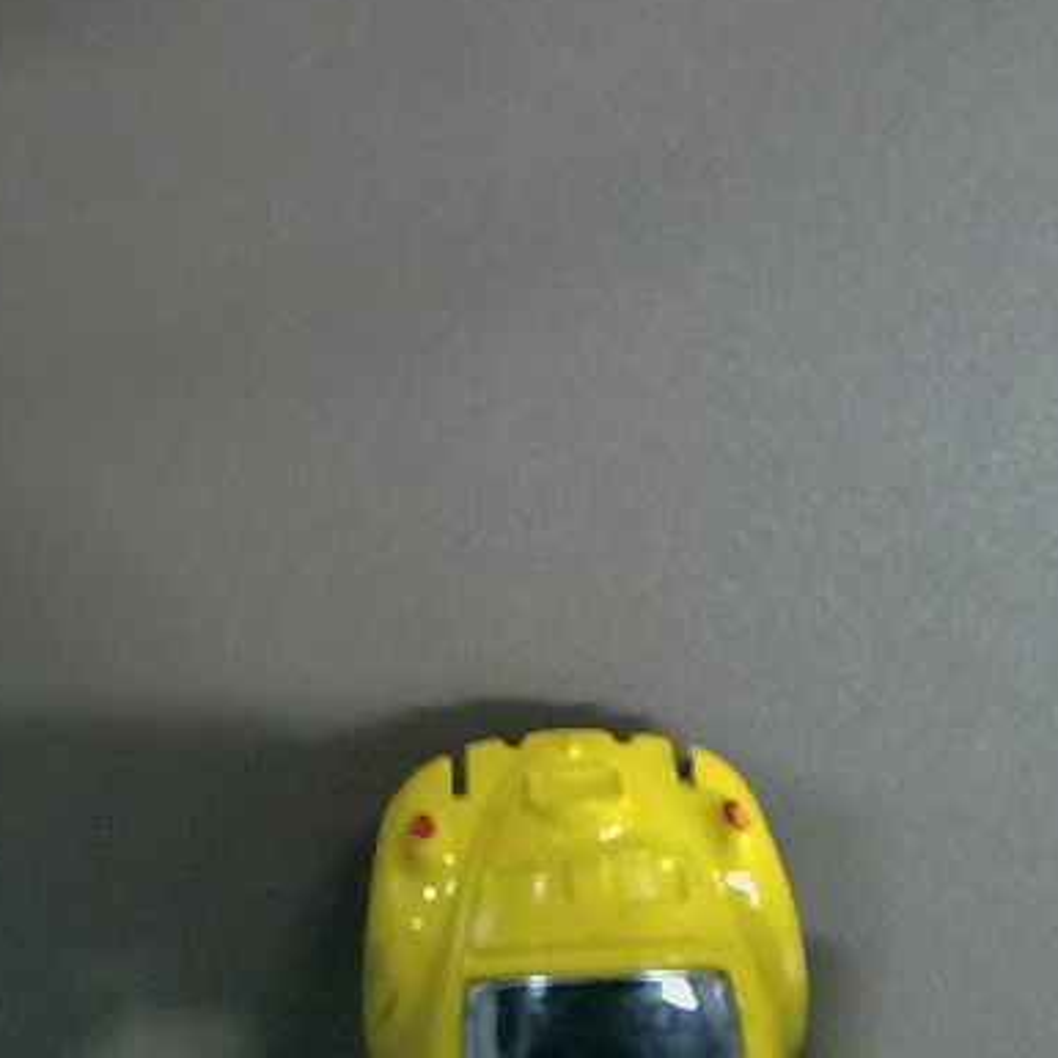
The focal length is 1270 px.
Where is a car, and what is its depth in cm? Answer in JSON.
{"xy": [581, 891], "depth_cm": 13.1}
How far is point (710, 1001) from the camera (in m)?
0.127
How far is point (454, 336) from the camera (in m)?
0.149
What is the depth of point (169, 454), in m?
0.150
